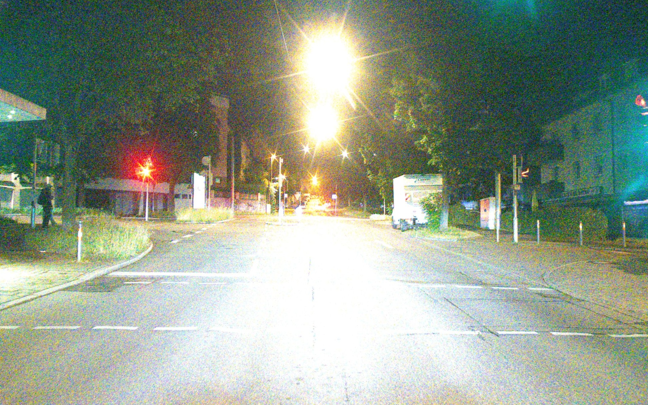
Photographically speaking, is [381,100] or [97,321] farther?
[381,100]

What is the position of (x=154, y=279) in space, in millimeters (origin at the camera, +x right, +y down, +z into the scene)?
(-3368, 1463, 11603)

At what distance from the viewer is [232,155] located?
68.4m

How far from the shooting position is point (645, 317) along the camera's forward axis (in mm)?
8197

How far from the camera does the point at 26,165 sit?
1609 inches

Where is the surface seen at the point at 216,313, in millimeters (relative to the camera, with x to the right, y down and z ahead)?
(-1506, 1469, 8135)

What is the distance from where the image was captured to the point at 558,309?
8.83 meters

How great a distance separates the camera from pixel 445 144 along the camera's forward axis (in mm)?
26294

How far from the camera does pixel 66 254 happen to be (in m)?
14.7

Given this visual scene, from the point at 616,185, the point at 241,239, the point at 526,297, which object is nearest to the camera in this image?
the point at 526,297

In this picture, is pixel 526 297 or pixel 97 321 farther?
pixel 526 297

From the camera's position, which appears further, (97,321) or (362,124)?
(362,124)

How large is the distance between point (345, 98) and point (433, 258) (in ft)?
97.2

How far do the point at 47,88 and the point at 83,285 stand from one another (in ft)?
22.9

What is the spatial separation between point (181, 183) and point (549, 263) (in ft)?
143

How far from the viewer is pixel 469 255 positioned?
17600 mm

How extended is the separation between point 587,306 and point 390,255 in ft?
28.6

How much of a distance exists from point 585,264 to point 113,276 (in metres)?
11.1

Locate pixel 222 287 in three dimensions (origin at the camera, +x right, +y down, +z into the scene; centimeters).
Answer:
(-184, 148, 1057)

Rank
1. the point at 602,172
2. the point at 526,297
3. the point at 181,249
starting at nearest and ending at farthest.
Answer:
the point at 526,297, the point at 181,249, the point at 602,172

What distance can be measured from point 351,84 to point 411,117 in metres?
16.7

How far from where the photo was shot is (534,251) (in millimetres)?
18644

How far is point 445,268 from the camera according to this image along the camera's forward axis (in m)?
14.3
